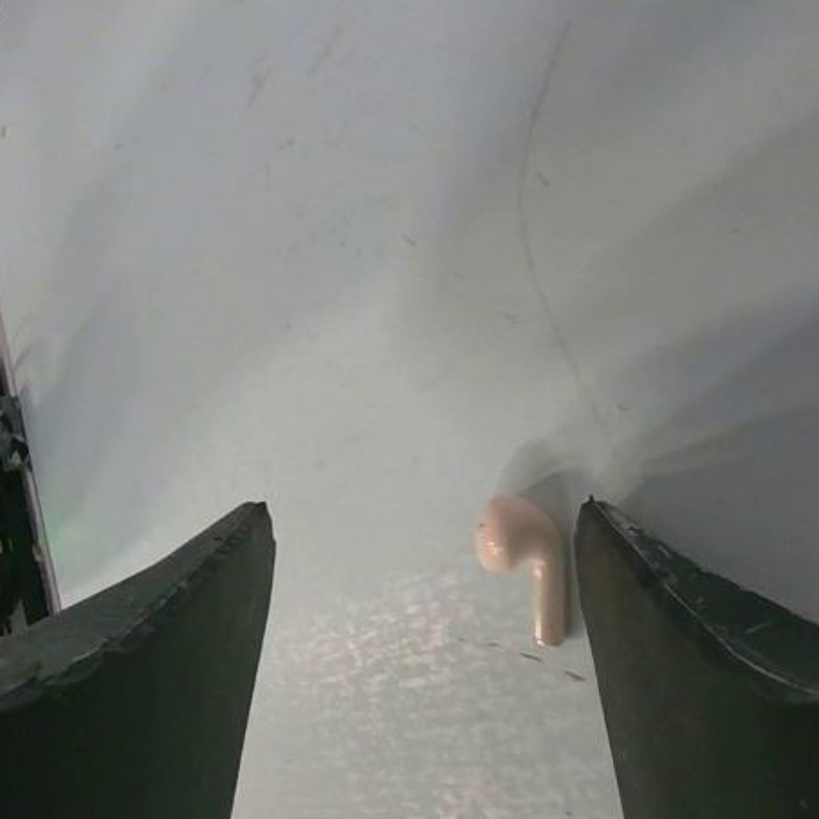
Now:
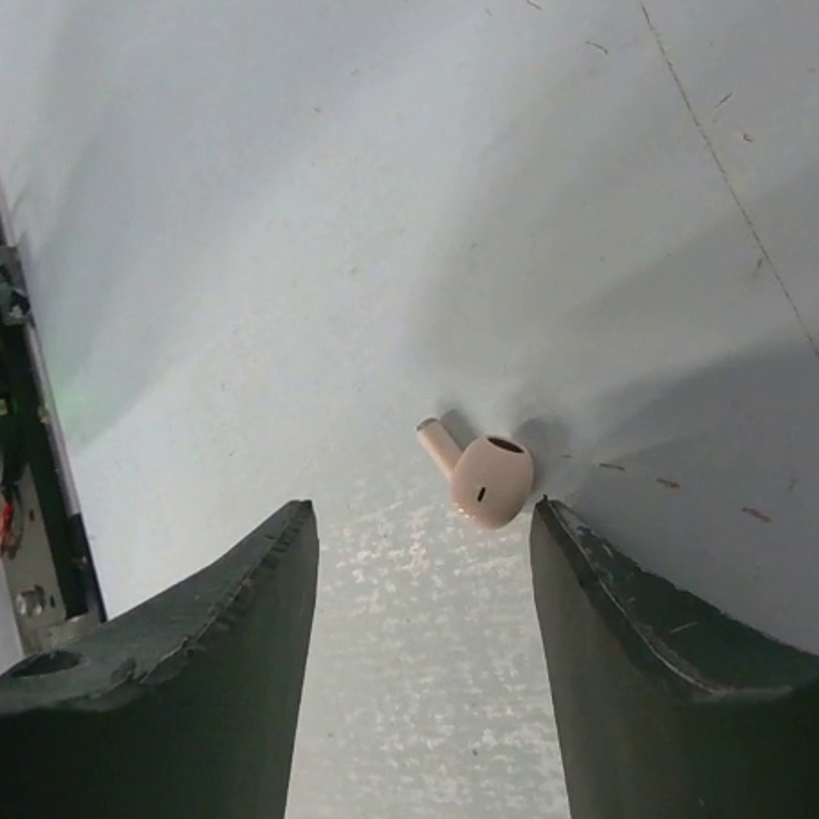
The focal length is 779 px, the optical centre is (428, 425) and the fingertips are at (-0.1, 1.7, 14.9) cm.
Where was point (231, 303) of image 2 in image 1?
[216, 473]
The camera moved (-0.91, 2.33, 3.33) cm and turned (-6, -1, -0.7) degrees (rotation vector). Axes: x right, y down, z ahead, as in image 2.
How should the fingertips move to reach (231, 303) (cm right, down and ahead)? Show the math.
Match in image 1: (216, 473)
Lens distortion: small
Without the rotation = (216, 473) rotated by (6, 1, 0.7) degrees = (231, 389)
Disparity in y = 389 - 303 = 86 px
Pixels from centre = 389 - 425 = -36 px
Depth = (focal length * move down - pixels from centre * move ahead) / disparity = (779 * 2.33 - (-36) * 3.33) / 86 = (1815.07 - (-119.88)) / 86 = 1934.95 / 86 = 22.5 cm
Right of the camera = (x - centre x) * depth / focal length = (231 - 428) * 22.5 / 779 = -5.7 cm
Down from the camera = (y - centre y) * depth / focal length = (303 - 425) * 22.5 / 779 = -3.5 cm
Offset = (right, down, depth) - fingertips = (-5.7, -3.5, 22.5) - (-0.1, 1.7, 14.9) = (-5.6, -5.2, 7.6) cm
Between the fingers? no
